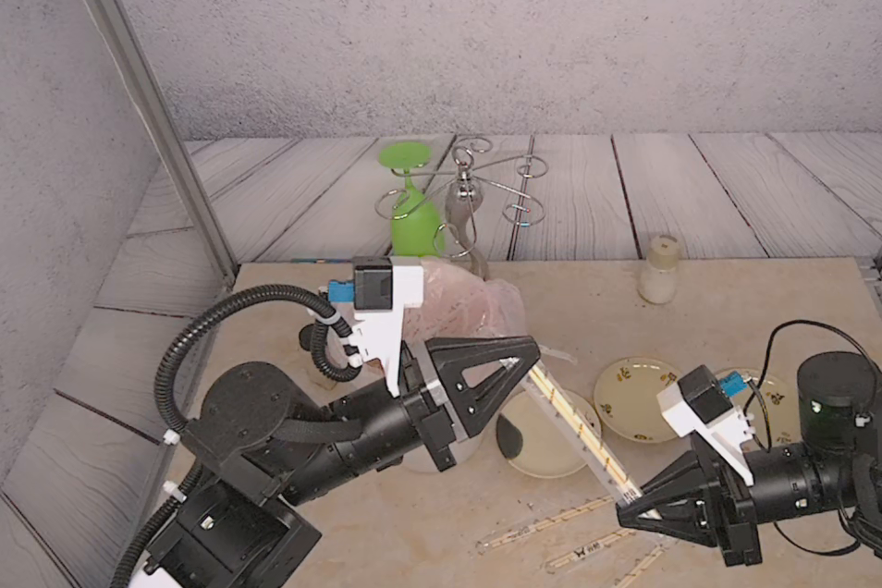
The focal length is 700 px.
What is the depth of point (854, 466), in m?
0.527
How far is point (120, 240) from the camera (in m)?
0.959
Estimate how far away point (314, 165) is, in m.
1.117
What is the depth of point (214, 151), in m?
1.094
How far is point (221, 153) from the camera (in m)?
1.100
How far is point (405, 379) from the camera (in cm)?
46.8
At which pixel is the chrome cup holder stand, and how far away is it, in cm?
(467, 179), 92.4 cm
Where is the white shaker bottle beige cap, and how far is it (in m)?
(658, 281), 1.166 m
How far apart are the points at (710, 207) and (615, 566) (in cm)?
62.0
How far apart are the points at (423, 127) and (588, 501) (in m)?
0.606
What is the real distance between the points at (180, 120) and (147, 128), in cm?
4.9
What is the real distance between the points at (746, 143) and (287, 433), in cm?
91.0
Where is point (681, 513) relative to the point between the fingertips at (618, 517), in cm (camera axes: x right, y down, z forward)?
5.4, 0.0, 1.0
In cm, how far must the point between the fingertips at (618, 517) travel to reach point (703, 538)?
6.8
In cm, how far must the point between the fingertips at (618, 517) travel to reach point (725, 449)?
10.9
